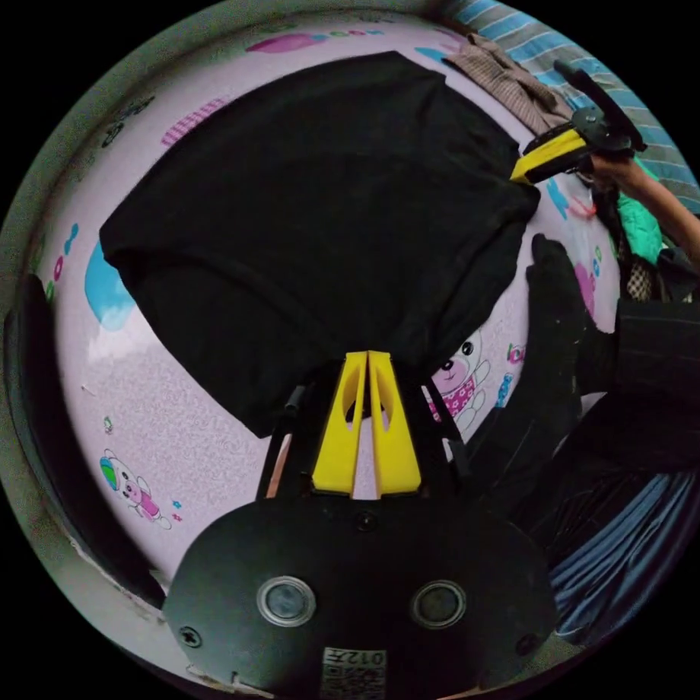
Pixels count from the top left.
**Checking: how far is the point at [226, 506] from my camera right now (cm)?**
18.0 centimeters.

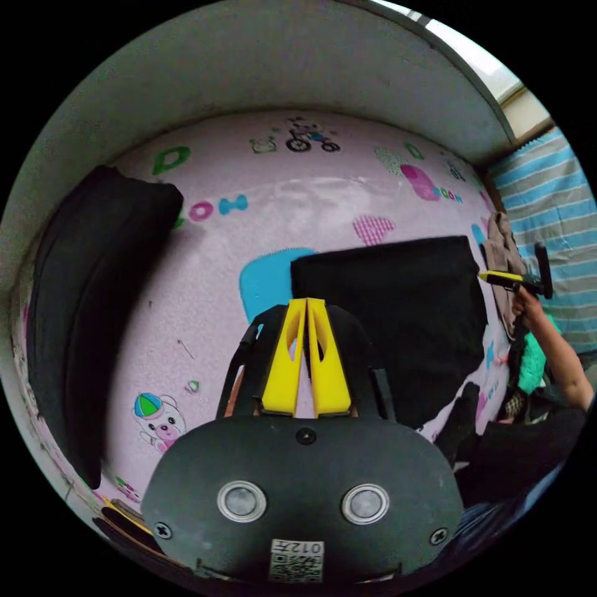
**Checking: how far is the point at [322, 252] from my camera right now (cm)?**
24.3 centimeters.

